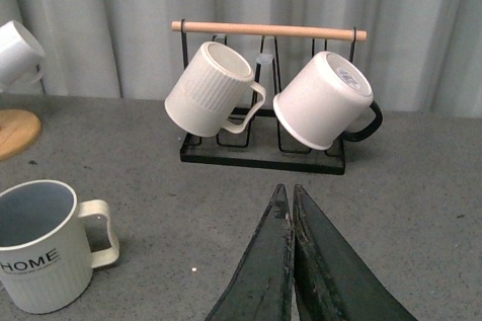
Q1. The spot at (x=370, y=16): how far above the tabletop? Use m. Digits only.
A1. 0.150

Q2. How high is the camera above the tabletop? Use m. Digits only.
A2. 0.350

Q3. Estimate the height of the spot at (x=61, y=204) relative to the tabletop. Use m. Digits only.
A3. 0.081

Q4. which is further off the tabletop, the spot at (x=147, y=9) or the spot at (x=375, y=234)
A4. spot at (x=147, y=9)

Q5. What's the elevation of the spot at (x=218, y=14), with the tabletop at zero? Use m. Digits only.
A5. 0.149

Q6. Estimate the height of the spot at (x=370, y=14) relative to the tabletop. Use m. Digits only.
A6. 0.154

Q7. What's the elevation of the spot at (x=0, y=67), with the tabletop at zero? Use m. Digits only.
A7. 0.127

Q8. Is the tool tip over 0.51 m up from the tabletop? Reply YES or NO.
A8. NO

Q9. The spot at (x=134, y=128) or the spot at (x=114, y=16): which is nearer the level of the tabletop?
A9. spot at (x=134, y=128)

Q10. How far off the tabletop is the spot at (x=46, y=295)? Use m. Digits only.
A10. 0.030

